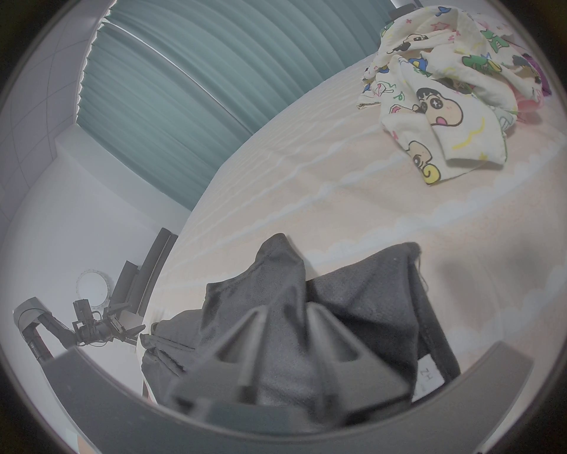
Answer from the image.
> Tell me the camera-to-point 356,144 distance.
approx. 169mm
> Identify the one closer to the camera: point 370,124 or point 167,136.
point 370,124
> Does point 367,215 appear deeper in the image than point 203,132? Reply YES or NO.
NO
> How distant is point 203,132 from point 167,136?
approx. 468mm
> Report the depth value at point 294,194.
approx. 200mm
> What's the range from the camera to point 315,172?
approx. 195mm
